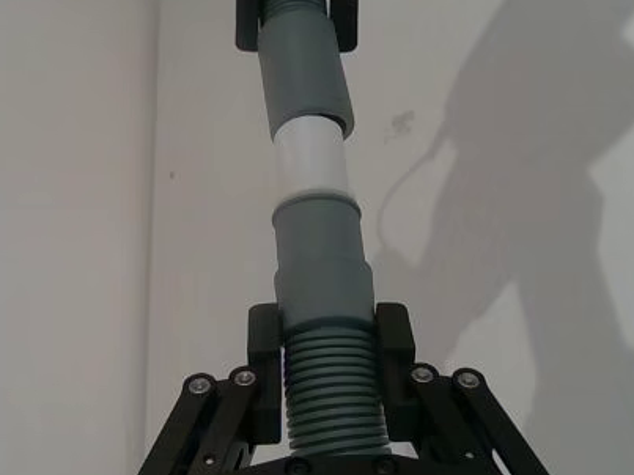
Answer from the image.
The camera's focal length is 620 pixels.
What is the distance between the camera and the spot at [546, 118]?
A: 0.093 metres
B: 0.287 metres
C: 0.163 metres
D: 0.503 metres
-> B
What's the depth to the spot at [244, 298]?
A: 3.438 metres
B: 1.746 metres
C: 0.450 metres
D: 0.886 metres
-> C
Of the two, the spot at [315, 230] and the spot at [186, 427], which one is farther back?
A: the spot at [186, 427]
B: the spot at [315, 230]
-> B
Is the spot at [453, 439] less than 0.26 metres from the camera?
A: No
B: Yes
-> B
